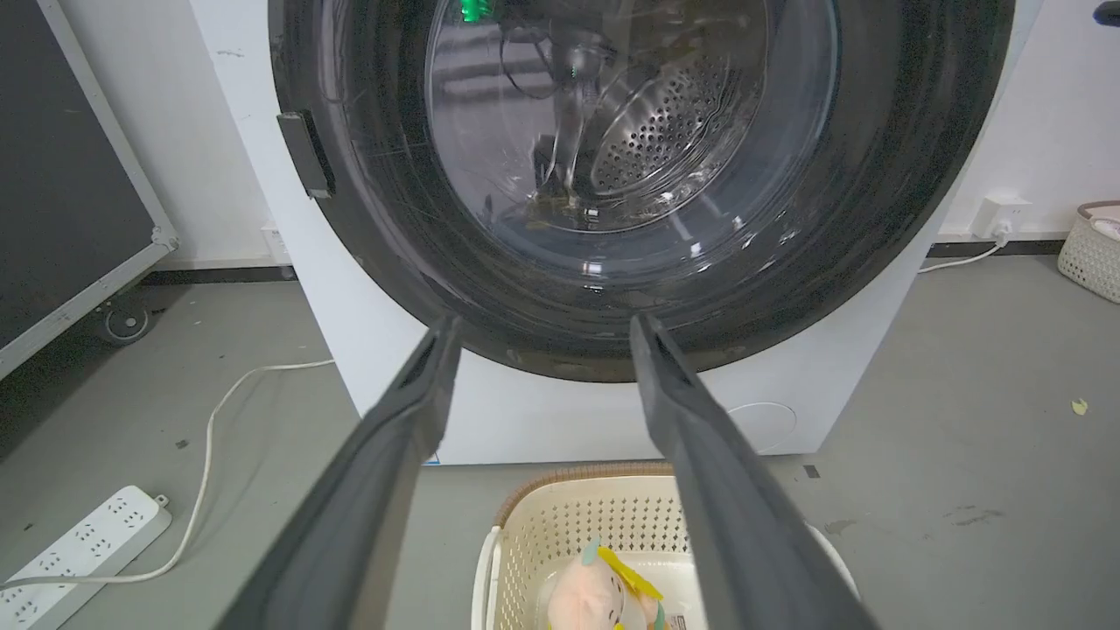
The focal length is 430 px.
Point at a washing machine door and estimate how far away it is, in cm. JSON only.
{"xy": [885, 219], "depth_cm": 31.9}
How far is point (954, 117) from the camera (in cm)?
27.4
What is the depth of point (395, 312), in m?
0.424
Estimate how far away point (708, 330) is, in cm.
38.5
